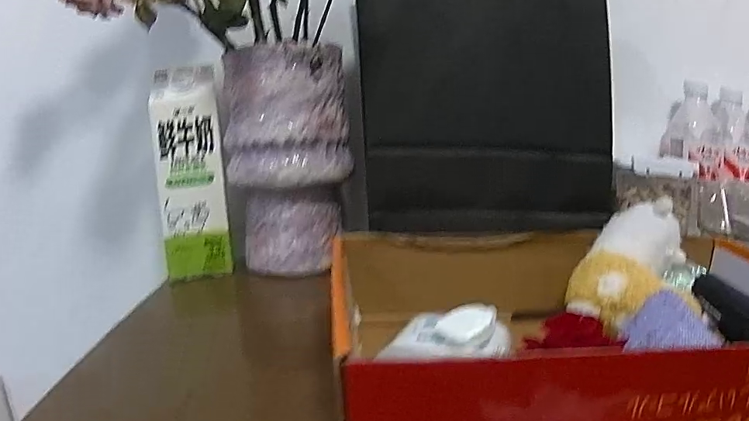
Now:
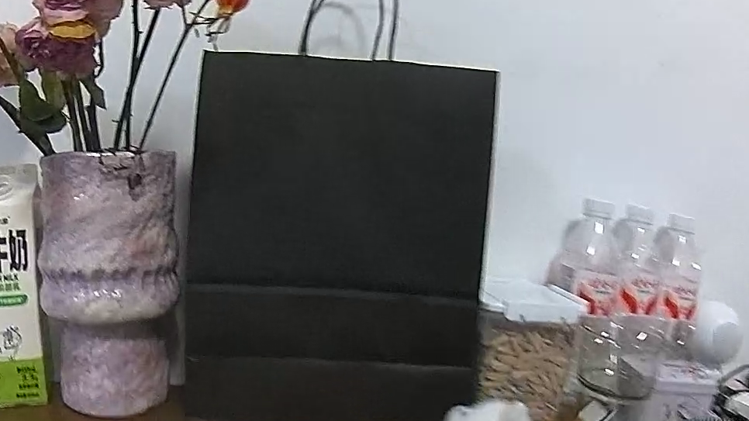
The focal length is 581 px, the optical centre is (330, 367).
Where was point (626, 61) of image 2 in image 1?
out of view
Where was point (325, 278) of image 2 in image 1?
[484, 140]
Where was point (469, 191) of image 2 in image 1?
[593, 66]
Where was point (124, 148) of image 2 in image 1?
[303, 39]
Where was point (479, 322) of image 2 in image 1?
[613, 177]
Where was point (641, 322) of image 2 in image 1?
[743, 187]
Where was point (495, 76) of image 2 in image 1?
out of view
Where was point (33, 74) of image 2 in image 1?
out of view
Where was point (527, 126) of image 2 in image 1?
[629, 22]
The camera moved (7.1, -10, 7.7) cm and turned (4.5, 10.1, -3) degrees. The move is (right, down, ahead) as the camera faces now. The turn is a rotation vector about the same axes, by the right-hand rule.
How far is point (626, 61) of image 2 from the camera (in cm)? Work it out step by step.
Match in image 1: out of view, so can't triangulate
Estimated depth ≈ 52.8 cm
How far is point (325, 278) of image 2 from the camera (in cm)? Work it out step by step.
Match in image 1: (484, 140)
Lens distortion: too large to triangulate
Estimated depth ≈ 48.3 cm
